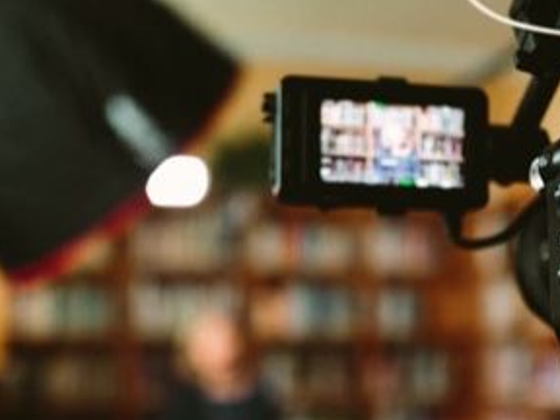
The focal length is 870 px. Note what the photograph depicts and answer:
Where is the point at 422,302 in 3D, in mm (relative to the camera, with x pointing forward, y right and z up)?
(4818, 802, -518)

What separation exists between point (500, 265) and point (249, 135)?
4.96 ft

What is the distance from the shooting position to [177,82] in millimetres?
1212

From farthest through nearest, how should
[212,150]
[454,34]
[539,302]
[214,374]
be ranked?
[212,150] → [214,374] → [454,34] → [539,302]

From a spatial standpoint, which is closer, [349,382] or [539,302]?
[539,302]

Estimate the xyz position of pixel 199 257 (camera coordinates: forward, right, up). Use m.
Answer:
(4.61, -0.41, -0.25)

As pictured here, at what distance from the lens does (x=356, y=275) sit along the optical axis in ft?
15.5

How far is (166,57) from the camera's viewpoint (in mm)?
1227

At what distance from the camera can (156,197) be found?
120cm

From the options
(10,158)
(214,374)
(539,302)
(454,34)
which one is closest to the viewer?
(539,302)

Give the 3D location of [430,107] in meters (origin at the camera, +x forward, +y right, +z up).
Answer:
(0.75, 0.13, 0.09)

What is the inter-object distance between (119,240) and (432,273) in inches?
66.6

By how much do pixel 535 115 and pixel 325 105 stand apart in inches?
7.0

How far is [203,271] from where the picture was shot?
4608 millimetres

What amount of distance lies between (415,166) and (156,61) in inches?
23.1

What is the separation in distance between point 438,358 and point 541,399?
71 centimetres

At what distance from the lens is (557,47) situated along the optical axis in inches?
25.3

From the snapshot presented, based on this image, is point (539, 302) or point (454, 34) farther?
point (454, 34)

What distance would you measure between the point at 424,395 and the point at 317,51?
1.95 m

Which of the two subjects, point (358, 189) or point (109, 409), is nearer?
point (358, 189)

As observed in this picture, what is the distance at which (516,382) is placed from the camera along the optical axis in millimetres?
4483

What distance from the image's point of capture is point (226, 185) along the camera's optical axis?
14.2 ft

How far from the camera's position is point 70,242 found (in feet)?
3.91
